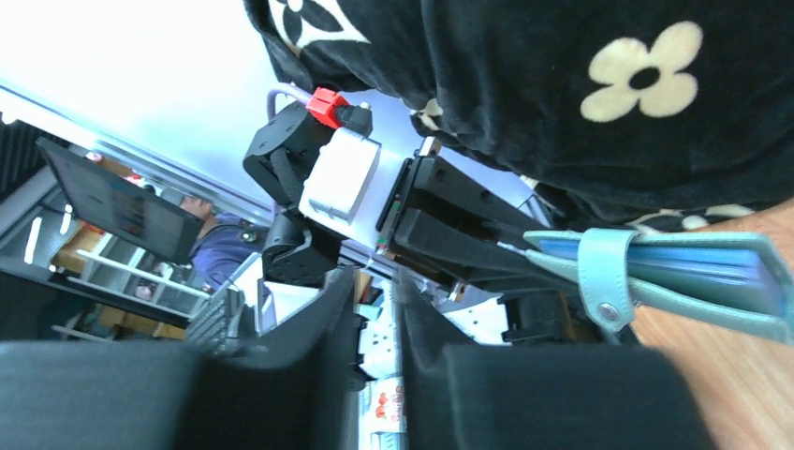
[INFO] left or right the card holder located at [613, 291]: right
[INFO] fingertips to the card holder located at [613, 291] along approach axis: 0.01 m
